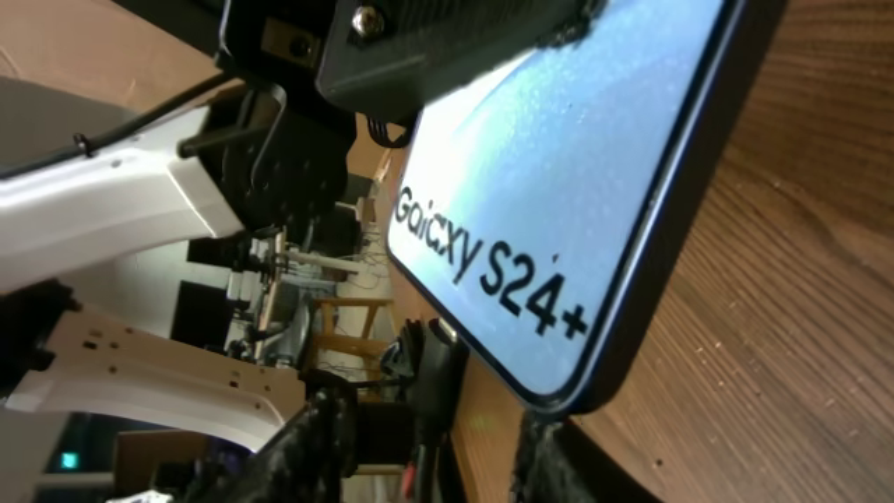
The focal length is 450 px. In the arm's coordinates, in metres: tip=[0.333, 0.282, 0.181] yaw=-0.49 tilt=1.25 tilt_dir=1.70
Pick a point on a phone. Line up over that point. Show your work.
Phone: at (566, 151)
Going straight down, the gripper lands at: (865, 444)
Error right in the image ≈ 0.054 m (measured in the arm's xy plane; from this camera angle, the point appears left of the landing spot)
Error up in the image ≈ 0.028 m
Image right, in the arm's axes = (cos(yaw), sin(yaw)) = (cos(-0.49), sin(-0.49)) = (0.882, -0.471)
Image up, in the arm's axes = (-sin(yaw), cos(yaw)) = (0.471, 0.882)
Move = error right × image right + error up × image up = 0.054 × (0.882, -0.471) + 0.028 × (0.471, 0.882) = (0.061, -0.001) m
Goal = tip + move = (0.333, 0.282) + (0.061, -0.001) = (0.394, 0.281) m
Distance to move = √(0.061² + (-0.001)²) = 0.061 m
Already lined up (within 0.02 m)? 0.061 ≥ 0.02, so no
